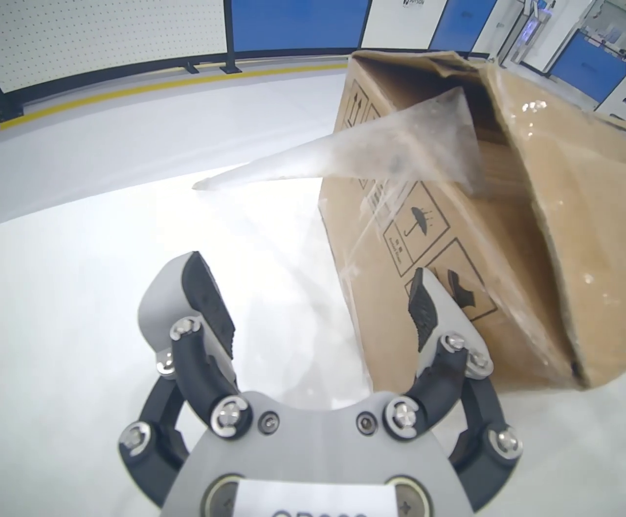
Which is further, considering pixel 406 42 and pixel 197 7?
pixel 406 42

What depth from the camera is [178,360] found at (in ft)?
0.23

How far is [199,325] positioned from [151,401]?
0.03 m

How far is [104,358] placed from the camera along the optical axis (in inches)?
6.92

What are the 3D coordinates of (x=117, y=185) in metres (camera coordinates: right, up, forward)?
(-0.905, 0.327, 0.999)

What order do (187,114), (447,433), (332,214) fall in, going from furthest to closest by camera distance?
(187,114) > (332,214) > (447,433)

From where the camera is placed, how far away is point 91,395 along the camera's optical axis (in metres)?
0.16

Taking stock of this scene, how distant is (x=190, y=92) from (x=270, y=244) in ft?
6.21

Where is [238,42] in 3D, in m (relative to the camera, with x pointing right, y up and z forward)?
(-0.631, 1.673, 1.718)

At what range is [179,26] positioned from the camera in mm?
1435

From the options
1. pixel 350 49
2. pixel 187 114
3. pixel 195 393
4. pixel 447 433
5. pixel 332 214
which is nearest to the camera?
pixel 195 393

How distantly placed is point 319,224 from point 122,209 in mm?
225

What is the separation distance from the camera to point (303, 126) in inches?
59.08

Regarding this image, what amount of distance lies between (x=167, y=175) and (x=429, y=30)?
3.58 m

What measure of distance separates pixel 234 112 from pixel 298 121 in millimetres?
413

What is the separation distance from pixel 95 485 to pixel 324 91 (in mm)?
2294

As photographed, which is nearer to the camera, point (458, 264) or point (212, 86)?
point (458, 264)

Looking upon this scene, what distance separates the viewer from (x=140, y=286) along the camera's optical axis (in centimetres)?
21.1

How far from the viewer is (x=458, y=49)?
3.25 m

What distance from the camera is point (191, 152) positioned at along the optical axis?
1.19 meters

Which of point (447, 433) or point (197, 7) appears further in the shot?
point (197, 7)

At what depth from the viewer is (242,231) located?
0.866ft

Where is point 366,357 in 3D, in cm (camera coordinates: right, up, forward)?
(4.2, -8.9, 20.7)
